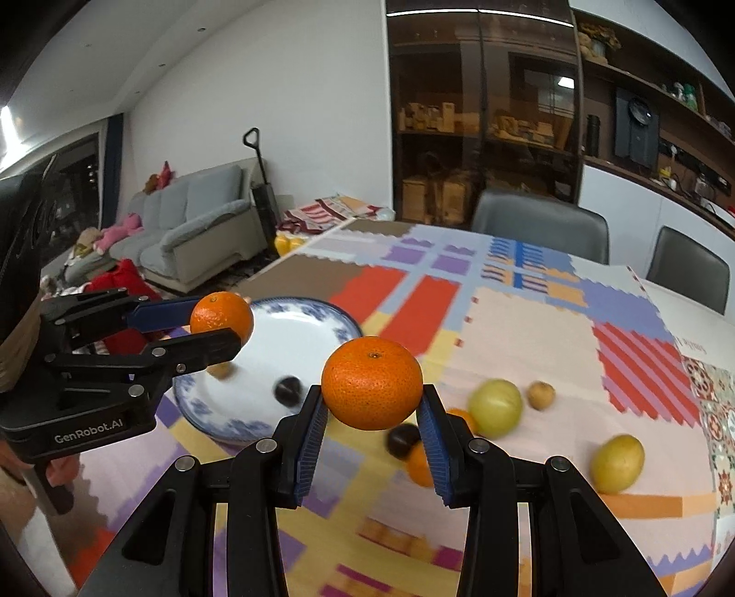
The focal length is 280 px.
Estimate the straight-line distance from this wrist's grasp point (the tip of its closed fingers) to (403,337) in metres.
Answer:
0.194

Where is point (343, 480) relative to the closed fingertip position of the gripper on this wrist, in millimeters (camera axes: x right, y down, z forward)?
(-23, 86, 58)

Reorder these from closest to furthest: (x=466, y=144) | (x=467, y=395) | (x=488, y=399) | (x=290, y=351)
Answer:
1. (x=488, y=399)
2. (x=467, y=395)
3. (x=290, y=351)
4. (x=466, y=144)

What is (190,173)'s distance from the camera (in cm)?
219.4

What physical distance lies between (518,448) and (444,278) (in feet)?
0.955

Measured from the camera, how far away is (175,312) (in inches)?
5.90

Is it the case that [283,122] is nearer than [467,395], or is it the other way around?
[467,395]

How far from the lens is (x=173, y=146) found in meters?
2.119

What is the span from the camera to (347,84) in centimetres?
126.1

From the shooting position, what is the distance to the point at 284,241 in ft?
4.217

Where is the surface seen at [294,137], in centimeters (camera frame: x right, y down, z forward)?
(-52.7, -121.8, 160.3)

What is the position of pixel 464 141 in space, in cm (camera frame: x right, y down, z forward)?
(41.1, -78.4, 104.2)

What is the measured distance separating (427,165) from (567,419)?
130.4cm

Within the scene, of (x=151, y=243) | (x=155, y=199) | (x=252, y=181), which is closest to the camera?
(x=252, y=181)

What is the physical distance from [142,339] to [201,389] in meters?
0.346

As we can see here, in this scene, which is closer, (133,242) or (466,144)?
(466,144)

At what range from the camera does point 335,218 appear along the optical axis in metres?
1.429

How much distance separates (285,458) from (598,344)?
1.284 feet

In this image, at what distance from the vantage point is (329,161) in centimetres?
161.4

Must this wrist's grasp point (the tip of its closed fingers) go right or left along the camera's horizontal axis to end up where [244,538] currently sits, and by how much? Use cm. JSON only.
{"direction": "left", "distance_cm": 2.7}

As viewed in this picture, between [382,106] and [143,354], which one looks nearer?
[143,354]

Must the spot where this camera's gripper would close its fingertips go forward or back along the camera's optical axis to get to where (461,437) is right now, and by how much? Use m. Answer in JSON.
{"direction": "back", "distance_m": 0.050}

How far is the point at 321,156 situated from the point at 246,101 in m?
0.887

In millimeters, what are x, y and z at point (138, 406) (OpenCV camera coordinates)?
(-89, 34, 76)

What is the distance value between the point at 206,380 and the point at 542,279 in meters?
0.520

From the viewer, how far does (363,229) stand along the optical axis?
2.083 ft

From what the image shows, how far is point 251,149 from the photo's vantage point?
1.789 m
